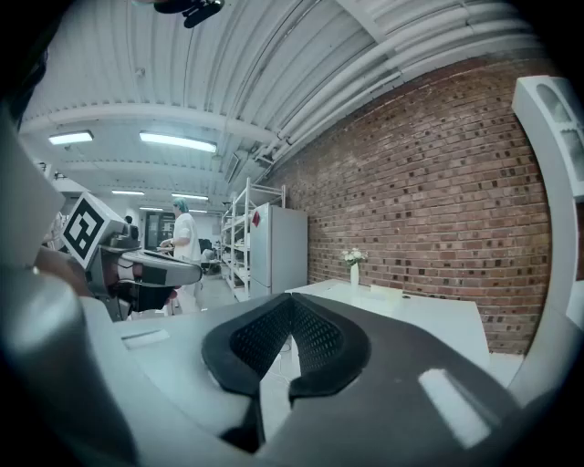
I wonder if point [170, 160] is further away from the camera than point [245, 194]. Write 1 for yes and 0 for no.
1
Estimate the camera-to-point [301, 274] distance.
about 5.1 feet
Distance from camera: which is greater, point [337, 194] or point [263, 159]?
point [263, 159]
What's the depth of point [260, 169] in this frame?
about 8.5 feet
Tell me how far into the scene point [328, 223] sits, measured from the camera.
about 4.8 feet
